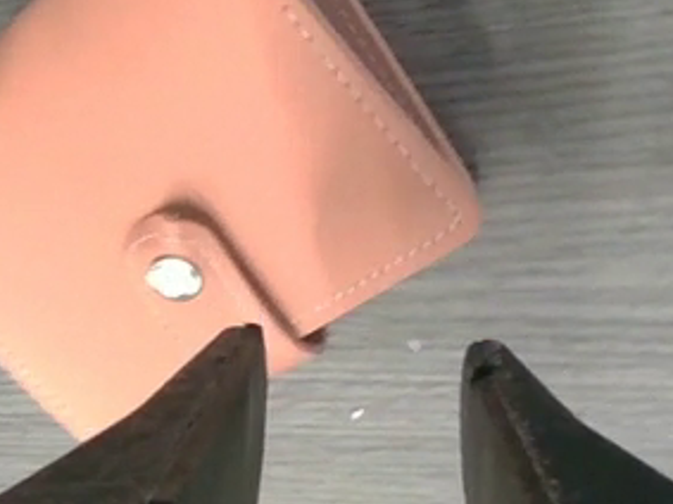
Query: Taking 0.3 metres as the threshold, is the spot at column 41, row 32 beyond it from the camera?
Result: No
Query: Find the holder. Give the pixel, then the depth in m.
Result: column 170, row 165, 0.176 metres
